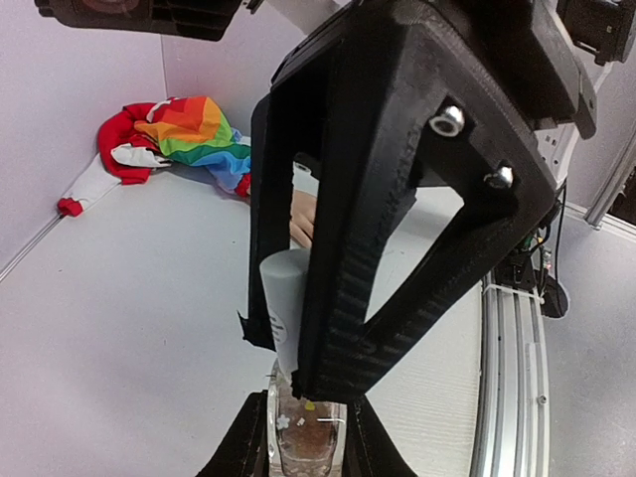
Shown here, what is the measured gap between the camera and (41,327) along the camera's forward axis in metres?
0.35

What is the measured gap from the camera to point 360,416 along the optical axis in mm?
73

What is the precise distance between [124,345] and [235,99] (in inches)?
22.34

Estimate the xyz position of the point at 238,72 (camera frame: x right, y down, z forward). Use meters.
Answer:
(-0.154, -0.346, 0.665)

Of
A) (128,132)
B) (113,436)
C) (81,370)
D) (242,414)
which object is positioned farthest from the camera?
(128,132)

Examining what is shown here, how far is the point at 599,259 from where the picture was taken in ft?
1.63

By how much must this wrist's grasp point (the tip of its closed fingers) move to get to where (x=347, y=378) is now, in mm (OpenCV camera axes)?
(8, -19, -22)

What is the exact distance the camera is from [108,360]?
33.4 centimetres

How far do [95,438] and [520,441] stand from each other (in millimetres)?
461

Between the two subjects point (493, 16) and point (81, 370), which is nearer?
point (493, 16)

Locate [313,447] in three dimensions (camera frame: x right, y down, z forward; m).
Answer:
(0.001, 0.052, 0.071)

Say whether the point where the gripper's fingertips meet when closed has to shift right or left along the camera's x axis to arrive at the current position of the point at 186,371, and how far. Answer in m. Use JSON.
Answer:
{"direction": "left", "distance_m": 0.138}

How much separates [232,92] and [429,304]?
73.8 centimetres

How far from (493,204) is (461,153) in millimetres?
19

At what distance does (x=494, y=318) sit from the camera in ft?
1.30

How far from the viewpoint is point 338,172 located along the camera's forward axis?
61mm

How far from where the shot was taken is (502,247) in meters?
0.07

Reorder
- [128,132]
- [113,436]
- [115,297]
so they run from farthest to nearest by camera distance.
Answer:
[128,132], [115,297], [113,436]

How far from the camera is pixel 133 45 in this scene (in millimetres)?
584

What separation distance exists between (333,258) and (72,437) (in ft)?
1.29

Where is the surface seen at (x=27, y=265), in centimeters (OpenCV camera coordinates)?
(-45.9, 5.5, 41.7)

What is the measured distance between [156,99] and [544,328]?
906mm

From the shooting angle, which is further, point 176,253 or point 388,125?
point 176,253

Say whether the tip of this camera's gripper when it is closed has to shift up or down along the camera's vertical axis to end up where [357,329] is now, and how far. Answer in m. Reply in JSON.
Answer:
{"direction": "up", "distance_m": 0.032}

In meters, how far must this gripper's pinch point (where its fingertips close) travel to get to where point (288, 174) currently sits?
0.07

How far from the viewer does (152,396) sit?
31.2cm
